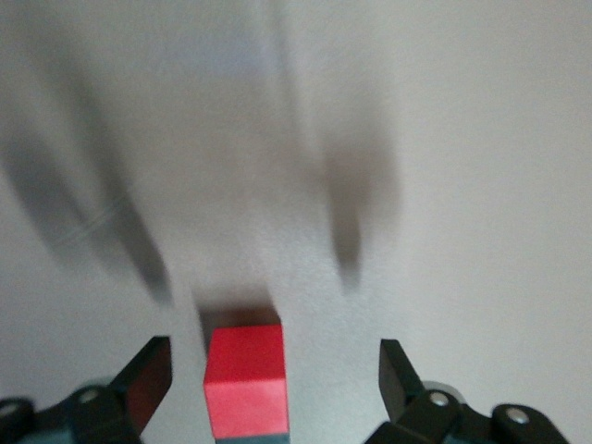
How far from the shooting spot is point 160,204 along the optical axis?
152 millimetres

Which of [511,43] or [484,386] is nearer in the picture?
[511,43]

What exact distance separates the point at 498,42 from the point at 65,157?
17.4 centimetres

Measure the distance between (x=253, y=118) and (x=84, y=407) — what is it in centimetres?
11.0

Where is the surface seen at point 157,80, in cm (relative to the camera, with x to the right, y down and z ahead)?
(-5.3, -5.5, 13.3)

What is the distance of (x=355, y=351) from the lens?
189 millimetres

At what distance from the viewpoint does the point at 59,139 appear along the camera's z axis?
13.9 centimetres

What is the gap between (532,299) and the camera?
0.182 meters

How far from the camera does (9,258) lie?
0.506 ft

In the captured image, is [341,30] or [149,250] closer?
[341,30]

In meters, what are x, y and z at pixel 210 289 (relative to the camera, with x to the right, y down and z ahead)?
(-0.041, 0.030, 0.168)

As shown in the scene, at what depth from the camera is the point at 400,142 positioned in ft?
0.481

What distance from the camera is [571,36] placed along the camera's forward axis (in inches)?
5.29

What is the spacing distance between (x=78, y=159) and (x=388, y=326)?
0.530ft

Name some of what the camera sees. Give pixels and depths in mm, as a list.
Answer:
- red cube (245, 379): 143 mm

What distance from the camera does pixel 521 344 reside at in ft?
0.637

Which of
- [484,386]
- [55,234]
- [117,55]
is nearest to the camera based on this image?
[117,55]

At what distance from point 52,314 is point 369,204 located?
0.153 meters
